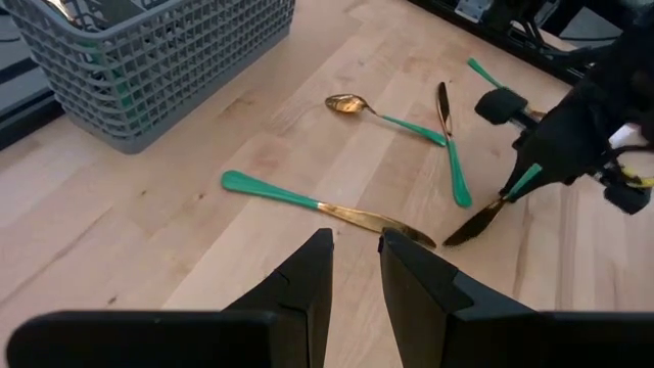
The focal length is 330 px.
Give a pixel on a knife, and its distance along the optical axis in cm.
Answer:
[480,221], 37.2 cm

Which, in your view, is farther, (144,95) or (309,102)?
(309,102)

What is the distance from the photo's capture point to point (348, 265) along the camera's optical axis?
309mm

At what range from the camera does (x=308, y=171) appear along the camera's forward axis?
36.0 centimetres

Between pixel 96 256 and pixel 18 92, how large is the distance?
7.47 inches

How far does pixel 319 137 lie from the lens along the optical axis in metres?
0.392

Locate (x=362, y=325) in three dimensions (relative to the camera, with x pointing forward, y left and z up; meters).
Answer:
(0.281, -0.028, -0.117)

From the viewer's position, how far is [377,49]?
0.525m

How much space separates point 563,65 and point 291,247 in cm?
61.9

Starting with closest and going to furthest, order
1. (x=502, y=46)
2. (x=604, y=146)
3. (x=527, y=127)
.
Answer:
(x=604, y=146) < (x=527, y=127) < (x=502, y=46)

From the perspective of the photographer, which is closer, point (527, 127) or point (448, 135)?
point (527, 127)

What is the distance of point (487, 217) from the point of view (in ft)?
1.234

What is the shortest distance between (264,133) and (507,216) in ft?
0.993

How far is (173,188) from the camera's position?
0.312 meters

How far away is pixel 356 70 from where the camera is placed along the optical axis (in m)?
0.482

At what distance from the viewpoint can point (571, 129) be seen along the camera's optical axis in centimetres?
28.7

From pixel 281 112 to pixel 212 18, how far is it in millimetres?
123

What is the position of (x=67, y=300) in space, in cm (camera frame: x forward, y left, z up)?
(23.9, 19.1, -8.2)
